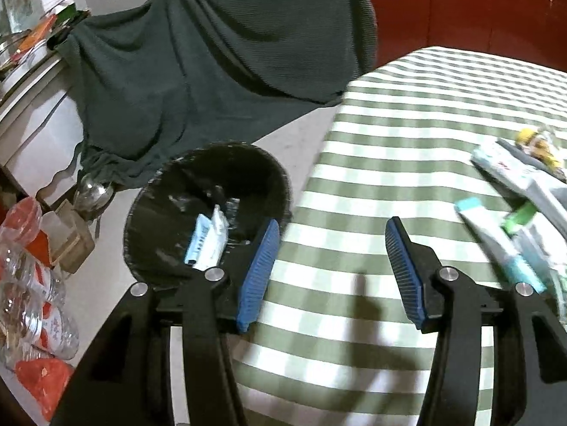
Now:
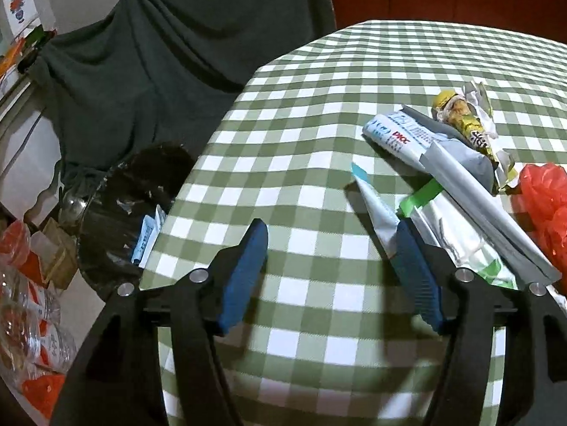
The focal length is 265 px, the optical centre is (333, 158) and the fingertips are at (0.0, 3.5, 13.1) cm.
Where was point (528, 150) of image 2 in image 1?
out of view
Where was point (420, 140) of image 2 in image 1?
[518, 170]
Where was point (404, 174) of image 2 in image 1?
[505, 196]
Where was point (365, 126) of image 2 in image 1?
[473, 153]
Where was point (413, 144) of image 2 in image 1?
[513, 172]
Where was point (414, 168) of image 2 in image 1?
[514, 192]
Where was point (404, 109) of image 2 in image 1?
[499, 142]
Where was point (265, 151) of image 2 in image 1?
[388, 167]
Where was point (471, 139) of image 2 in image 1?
[555, 172]
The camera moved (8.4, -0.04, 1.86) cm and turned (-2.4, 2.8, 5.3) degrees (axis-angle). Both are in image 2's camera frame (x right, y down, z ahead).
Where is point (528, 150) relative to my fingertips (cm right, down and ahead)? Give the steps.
In image 1: out of view, so can't triangulate
Depth by eye ~ 16.8 cm
Right of the camera ~ 15.4 cm
Down from the camera ~ -0.6 cm
Offset = (right, down, depth) - fingertips = (15.4, -0.6, 16.8) - (0.0, 3.5, 13.1) = (15.4, -4.1, 3.7) cm
Would the fingertips close on that exact spot? no
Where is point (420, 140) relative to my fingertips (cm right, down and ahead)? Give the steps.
In image 1: (518, 170)
Lens distortion: too large to triangulate
Depth by eye ~ 16.3 cm
Right of the camera ~ 5.6 cm
Down from the camera ~ -1.1 cm
Offset = (right, down, depth) - fingertips = (5.6, -1.1, 16.3) - (0.0, 3.5, 13.1) = (5.6, -4.6, 3.2) cm
Would the fingertips close on that exact spot? no
